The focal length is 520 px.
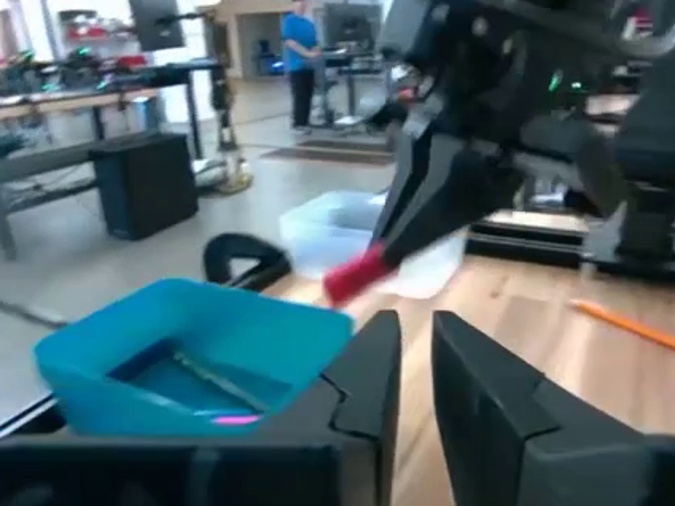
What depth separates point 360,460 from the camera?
3.4 cm

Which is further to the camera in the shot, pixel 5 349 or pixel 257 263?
pixel 5 349

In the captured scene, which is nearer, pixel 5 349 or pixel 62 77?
pixel 5 349

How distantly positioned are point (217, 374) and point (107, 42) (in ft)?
14.02

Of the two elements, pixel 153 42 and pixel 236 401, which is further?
pixel 153 42

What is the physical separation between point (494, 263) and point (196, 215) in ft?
10.86

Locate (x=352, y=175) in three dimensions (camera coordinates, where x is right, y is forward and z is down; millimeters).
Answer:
(130, 4278, -640)

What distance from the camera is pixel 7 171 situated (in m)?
3.15

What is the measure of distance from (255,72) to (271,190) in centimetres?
188.9

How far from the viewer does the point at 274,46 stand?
17.302 feet

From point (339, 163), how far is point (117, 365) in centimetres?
441.2

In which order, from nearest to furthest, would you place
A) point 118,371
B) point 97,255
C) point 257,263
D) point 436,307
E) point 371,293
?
point 118,371 < point 436,307 < point 371,293 < point 257,263 < point 97,255

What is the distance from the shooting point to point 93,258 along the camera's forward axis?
3081mm

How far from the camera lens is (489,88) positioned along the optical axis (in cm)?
22.2

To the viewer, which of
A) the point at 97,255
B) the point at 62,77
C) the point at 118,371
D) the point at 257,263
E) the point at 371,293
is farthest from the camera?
the point at 62,77

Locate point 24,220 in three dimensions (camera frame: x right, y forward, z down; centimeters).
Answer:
(-220.9, 379.9, -23.2)

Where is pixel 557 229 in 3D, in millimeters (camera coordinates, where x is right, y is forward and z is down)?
(273, 619, -29)

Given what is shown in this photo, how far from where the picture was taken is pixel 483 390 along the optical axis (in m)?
0.07

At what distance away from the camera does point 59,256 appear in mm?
3142

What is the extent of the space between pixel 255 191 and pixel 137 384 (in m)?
3.75

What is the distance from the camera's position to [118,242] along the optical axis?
327.9 cm

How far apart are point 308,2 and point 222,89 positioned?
53.61 inches

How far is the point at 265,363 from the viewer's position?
0.41 m
